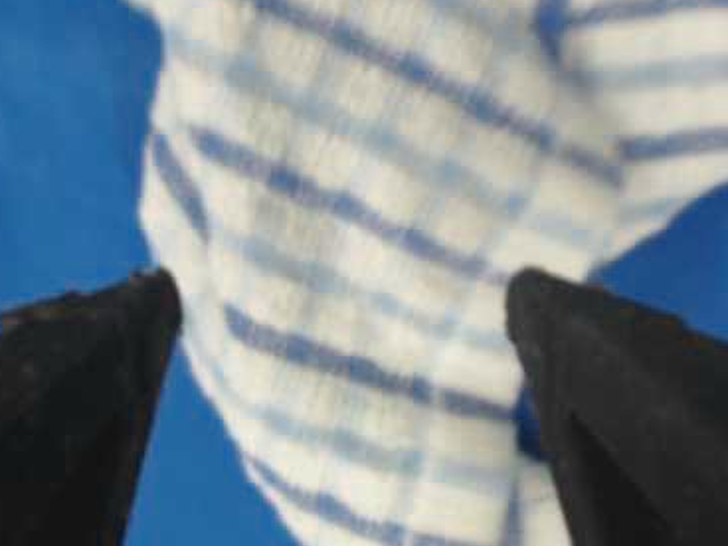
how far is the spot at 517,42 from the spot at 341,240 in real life 4.8 cm
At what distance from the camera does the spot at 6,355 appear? 11.7 cm
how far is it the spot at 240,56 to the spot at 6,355 12.2 cm
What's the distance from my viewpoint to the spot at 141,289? 14.7 cm
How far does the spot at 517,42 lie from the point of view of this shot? 23.1 cm
